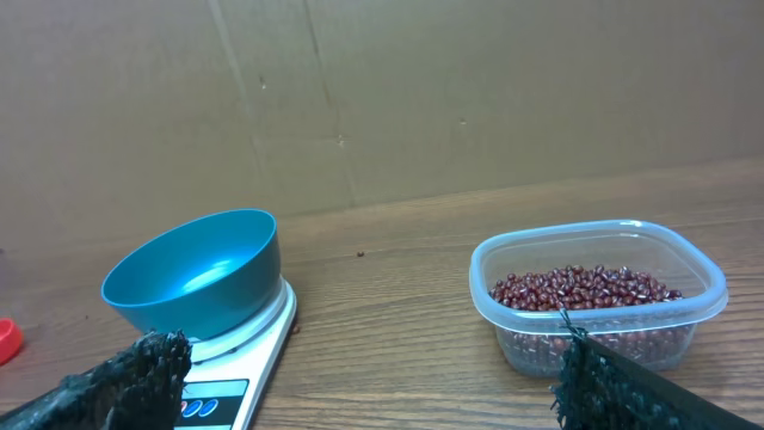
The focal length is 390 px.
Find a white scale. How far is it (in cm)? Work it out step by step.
Position in the image: (234, 358)
Edge pixels: (197, 340), (271, 372)
Span in pixels = √((271 − 197)² + (372 − 340)²) = 81 px
Real span ≈ 7.3 cm
Distance from the camera = focal length × real span ÷ span in pixels = 390 × 7.3 ÷ 81 = 35.1 cm
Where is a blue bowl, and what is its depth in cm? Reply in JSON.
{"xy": [208, 296], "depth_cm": 31.8}
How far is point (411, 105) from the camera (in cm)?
57.5
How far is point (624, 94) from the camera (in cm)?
52.2
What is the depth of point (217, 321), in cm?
33.6
